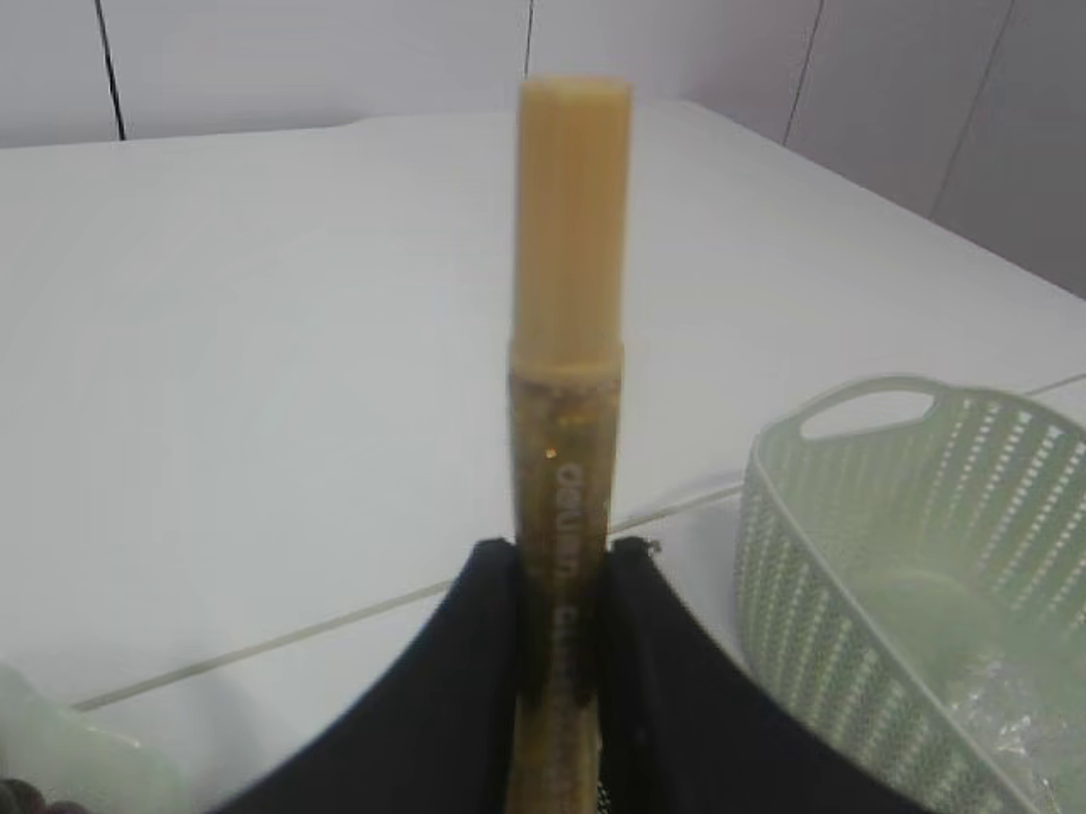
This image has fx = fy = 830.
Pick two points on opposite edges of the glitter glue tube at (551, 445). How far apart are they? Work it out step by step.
Real span ≈ 1.2 cm
Edges: (513, 444), (615, 448)
Span in pixels = sqrt((615 - 513)^2 + (448 - 444)^2) = 102 px
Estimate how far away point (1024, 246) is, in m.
1.219
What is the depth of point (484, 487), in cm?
40.8
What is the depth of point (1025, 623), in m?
0.360
